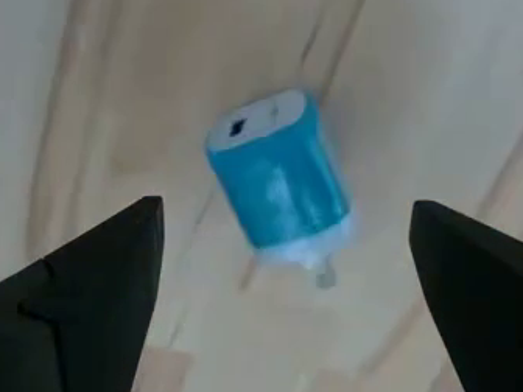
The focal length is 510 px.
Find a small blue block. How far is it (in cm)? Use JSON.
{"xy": [280, 181], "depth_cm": 12.1}
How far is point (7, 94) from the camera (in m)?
0.140
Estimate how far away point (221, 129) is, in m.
0.136
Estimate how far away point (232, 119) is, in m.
0.140
